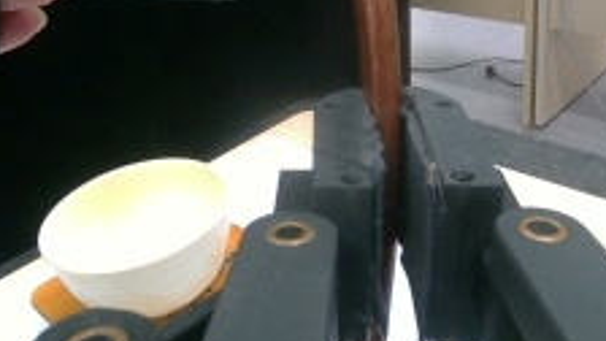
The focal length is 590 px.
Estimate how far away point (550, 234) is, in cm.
6.8
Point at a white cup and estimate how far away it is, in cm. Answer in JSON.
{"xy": [142, 234], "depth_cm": 43.5}
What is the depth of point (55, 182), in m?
1.037
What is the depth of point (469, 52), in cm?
245.0
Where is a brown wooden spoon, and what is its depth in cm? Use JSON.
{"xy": [374, 31], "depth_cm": 8.3}
